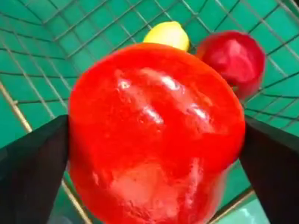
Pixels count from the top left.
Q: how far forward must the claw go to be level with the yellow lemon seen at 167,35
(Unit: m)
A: 0.156 m
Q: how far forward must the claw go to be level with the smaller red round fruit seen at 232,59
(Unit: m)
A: 0.116 m
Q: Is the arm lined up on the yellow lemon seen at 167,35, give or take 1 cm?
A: no
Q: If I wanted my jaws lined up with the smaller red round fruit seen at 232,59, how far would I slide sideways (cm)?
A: right 7.4 cm
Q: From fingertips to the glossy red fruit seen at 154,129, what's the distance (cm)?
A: 2.5 cm
